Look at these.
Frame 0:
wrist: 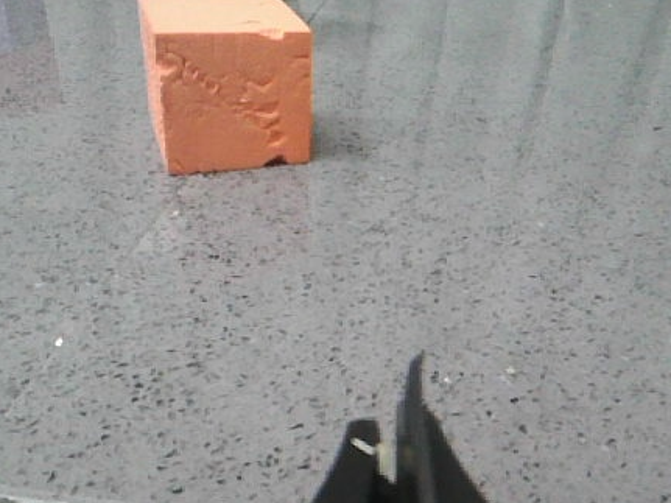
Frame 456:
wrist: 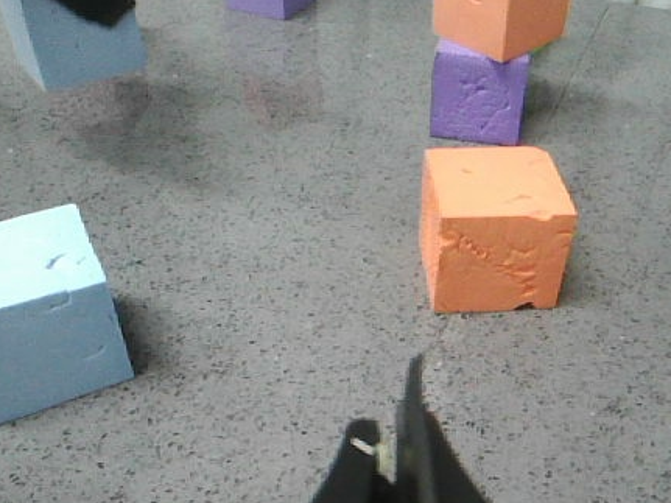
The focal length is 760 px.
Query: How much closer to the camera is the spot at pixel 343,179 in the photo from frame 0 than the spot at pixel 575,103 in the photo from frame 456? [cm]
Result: 21 cm
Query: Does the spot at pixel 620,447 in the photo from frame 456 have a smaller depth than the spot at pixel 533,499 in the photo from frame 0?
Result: nope
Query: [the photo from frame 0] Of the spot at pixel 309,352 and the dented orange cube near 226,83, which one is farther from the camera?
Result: the dented orange cube near 226,83
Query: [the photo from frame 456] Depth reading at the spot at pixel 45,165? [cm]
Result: 49 cm
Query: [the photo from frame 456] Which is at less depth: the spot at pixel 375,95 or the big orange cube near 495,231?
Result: the big orange cube near 495,231
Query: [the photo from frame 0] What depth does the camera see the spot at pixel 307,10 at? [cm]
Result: 58 cm
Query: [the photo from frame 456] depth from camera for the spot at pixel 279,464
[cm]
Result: 31 cm
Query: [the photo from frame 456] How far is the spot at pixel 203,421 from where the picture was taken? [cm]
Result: 33 cm
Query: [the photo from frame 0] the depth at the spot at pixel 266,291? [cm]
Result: 26 cm
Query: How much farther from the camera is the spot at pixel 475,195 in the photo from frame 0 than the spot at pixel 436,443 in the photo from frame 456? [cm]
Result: 22 cm
